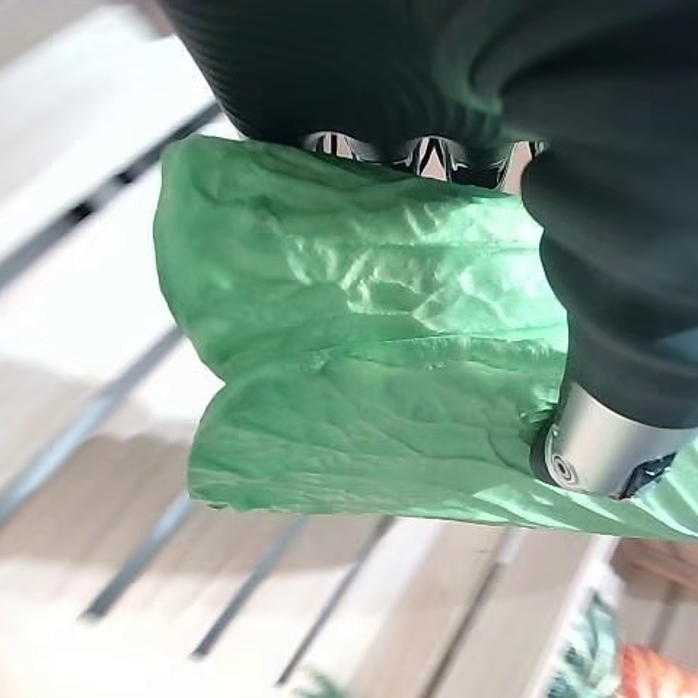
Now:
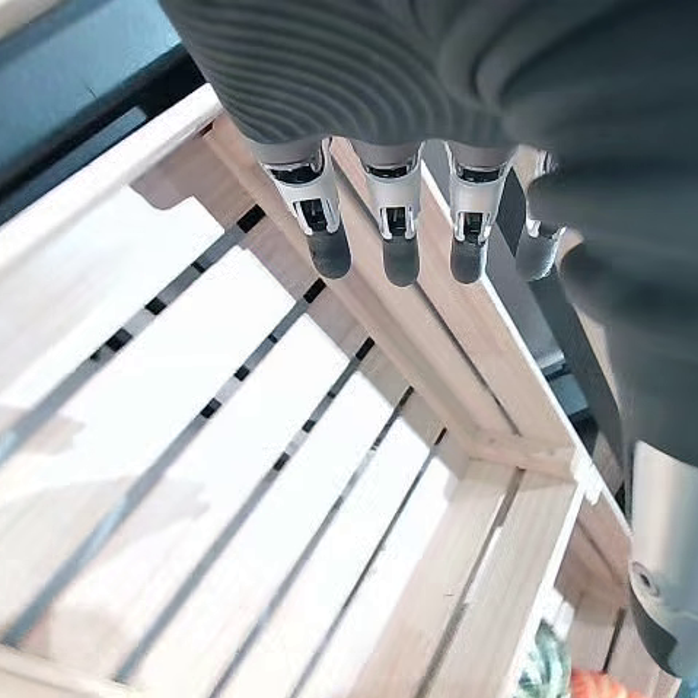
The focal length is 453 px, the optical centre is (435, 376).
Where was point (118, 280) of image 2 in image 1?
[80, 133]
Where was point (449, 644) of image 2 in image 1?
[478, 608]
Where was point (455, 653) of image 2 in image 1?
[484, 618]
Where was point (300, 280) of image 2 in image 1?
hidden
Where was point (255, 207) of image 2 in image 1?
hidden
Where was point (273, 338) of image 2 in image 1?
hidden
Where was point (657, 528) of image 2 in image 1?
on the gripper
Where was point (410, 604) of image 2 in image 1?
[435, 559]
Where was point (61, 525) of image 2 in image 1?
[17, 431]
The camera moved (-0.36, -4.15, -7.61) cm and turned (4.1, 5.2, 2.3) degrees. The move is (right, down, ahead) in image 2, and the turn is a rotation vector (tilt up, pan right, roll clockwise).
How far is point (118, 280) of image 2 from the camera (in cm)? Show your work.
Match in image 1: (80, 133)
Lens distortion: small
With the camera's turn undone = (80, 133) rotated by (-4.1, -5.2, -2.3) degrees = (13, 172)
Shift in y = 172 − 280 = -108 px
Pixels from centre = 172 − 376 = -204 px
Depth = (focal length × move down − pixels from centre × move ahead) ÷ shift = (453 × (-4.15) − (-204) × (-7.61)) ÷ (-108) = (-1879.95 − 1552.44) ÷ (-108) = -3432.39 ÷ (-108) = 31.8 cm
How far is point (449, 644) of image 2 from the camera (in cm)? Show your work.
Match in image 1: (478, 608)
Lens distortion: small
With the camera's turn undone = (478, 608) rotated by (-4.1, -5.2, -2.3) degrees = (448, 648)
Shift in y = 648 − 644 = 4 px, too small to triangulate
Depth ≈ 44.8 cm
